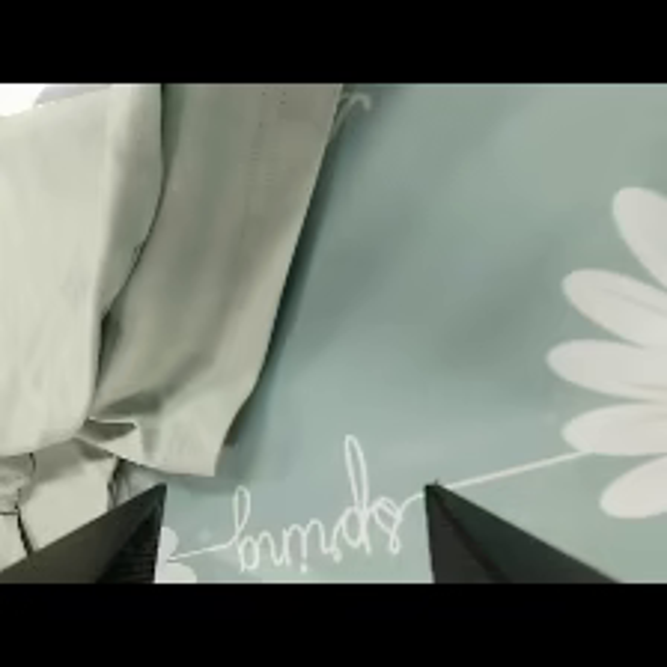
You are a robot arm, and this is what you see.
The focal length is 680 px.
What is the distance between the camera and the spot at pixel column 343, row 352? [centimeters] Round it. 23
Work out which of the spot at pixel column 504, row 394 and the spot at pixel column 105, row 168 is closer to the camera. spot at pixel column 504, row 394
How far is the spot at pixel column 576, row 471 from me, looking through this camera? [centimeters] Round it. 20
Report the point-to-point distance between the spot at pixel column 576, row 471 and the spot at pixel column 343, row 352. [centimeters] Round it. 8
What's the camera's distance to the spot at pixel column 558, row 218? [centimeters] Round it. 18
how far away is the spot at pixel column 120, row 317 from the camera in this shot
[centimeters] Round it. 30
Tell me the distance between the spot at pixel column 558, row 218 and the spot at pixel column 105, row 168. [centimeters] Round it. 18
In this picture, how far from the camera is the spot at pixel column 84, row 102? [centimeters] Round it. 27
